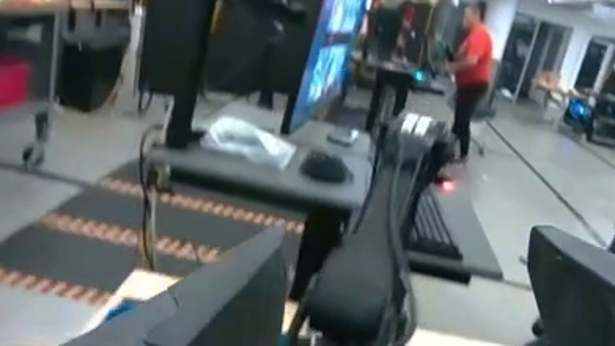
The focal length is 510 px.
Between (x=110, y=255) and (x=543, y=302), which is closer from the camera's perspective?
(x=543, y=302)

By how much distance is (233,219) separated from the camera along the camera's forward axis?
318.6cm

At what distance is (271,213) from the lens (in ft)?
11.03

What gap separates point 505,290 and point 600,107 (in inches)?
142.05

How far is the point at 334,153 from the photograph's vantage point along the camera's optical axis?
1352mm

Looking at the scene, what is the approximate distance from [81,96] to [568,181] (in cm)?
481.0

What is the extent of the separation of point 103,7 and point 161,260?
3103 mm

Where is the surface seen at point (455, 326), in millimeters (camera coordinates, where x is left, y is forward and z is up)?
(-746, 2517, -771)

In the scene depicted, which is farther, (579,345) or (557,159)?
(557,159)

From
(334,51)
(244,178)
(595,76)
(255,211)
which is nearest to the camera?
(244,178)

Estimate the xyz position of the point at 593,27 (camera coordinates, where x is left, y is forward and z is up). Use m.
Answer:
(-3.137, 5.214, 1.598)

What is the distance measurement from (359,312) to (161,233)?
2.58m

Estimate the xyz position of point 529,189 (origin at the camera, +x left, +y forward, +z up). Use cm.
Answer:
(-219.6, 484.1, -16.5)

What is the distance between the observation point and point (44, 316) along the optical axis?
6.821 feet

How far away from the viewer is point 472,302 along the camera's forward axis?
108.85 inches

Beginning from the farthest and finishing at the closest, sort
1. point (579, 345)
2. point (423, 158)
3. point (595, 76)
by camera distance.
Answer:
point (595, 76) → point (423, 158) → point (579, 345)

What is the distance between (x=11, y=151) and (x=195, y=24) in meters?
2.90

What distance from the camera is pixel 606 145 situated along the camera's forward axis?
220.57 inches

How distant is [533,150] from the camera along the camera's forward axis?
585.7 centimetres

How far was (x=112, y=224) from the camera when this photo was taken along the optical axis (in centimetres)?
286.2

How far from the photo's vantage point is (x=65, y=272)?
237.6 centimetres

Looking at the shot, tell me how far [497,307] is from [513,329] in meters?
0.19

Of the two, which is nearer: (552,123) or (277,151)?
(277,151)
